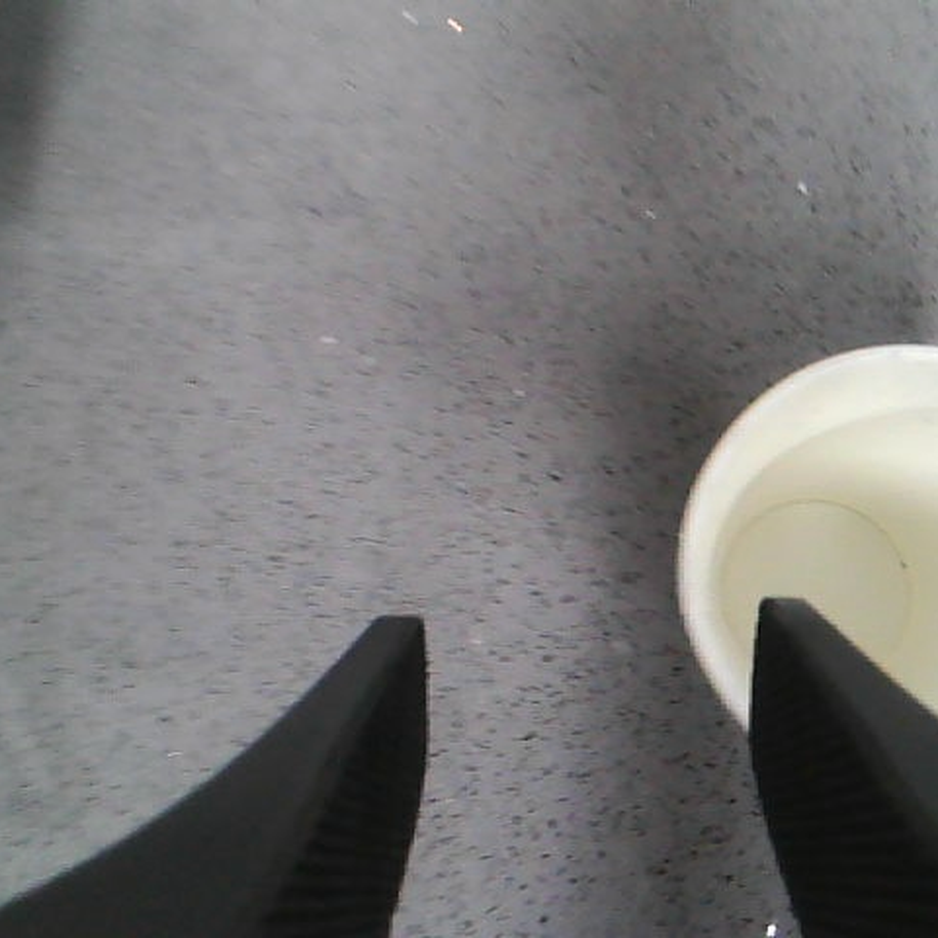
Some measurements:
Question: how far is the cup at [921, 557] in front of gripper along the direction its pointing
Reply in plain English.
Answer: Estimated 13.7 cm.

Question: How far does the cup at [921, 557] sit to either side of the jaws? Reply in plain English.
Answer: Around 9.6 cm to the right.

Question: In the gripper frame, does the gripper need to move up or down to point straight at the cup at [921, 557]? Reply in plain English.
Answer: The gripper should go down.

